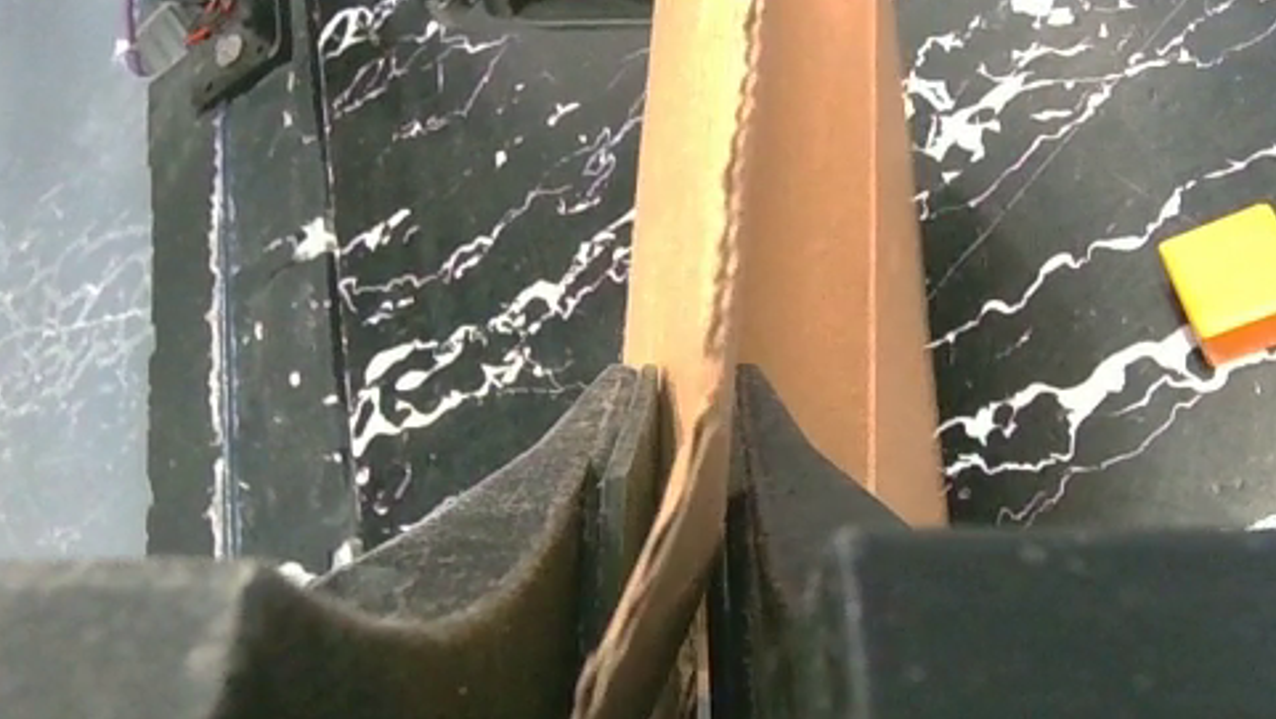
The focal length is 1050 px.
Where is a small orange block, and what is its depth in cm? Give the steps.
Location: (1240, 277)
Edges: (1216, 222), (1269, 346)
Size in the image = √((1269 − 1216)² + (346 − 222)²) = 135 px
Actual size ≈ 3.5 cm
Distance = focal length × actual size / size in the image = 1050 × 3.5 / 135 = 27.2 cm
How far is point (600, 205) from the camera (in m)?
0.409
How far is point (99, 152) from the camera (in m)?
0.616
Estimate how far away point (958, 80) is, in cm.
35.1
